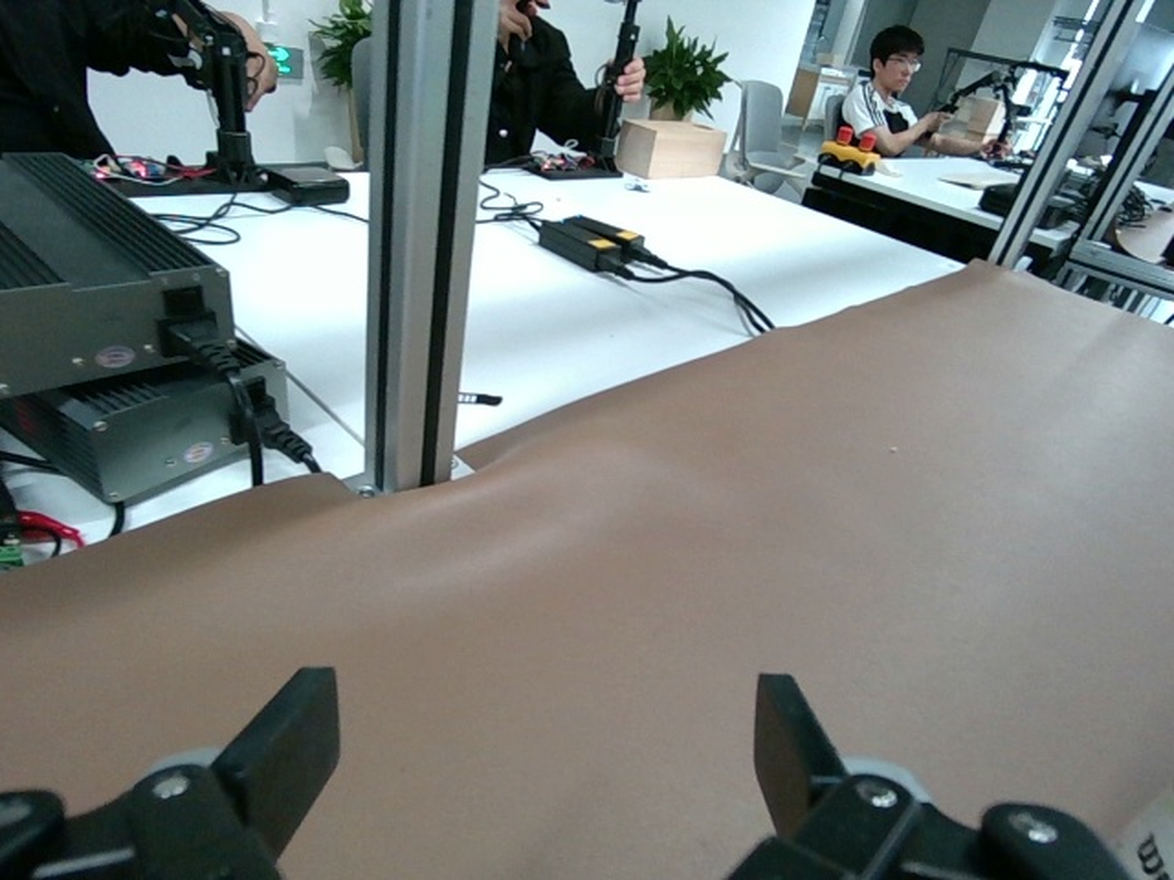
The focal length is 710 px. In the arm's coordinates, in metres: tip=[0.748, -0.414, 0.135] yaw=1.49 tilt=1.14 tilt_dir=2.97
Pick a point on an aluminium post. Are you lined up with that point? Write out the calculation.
Aluminium post: at (422, 239)
Going straight down, the gripper lands: below the image
Offset right in the image ~ -0.076 m
Offset up in the image ~ 0.230 m
Image right, in the arm's axes = (cos(yaw), sin(yaw)) = (cos(1.49), sin(1.49)) = (0.081, 0.997)
Image up, in the arm's axes = (-sin(yaw), cos(yaw)) = (-0.997, 0.081)
Move = offset right * image right + offset up * image up = -0.076 * (0.081, 0.997) + 0.230 * (-0.997, 0.081) = (-0.235, -0.057) m
New position = tip + move = (0.748, -0.414) + (-0.235, -0.057) = (0.513, -0.471) m
Length of the move = sqrt((-0.235)**2 + (-0.057)**2) = 0.242 m
Lined up (within 0.02 m)? 0.242 >= 0.02, so no
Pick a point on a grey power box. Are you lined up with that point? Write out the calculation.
Grey power box: at (110, 275)
Going straight down, the gripper lands: below the image
Offset right in the image ~ -0.244 m
Offset up in the image ~ 0.258 m
Image right, in the arm's axes = (cos(yaw), sin(yaw)) = (cos(1.49), sin(1.49)) = (0.081, 0.997)
Image up, in the arm's axes = (-sin(yaw), cos(yaw)) = (-0.997, 0.081)
Move = offset right * image right + offset up * image up = -0.244 * (0.081, 0.997) + 0.258 * (-0.997, 0.081) = (-0.277, -0.222) m
New position = tip + move = (0.748, -0.414) + (-0.277, -0.222) = (0.471, -0.636) m
Length of the move = sqrt((-0.277)**2 + (-0.222)**2) = 0.355 m
Lined up (within 0.02 m)? 0.355 >= 0.02, so no
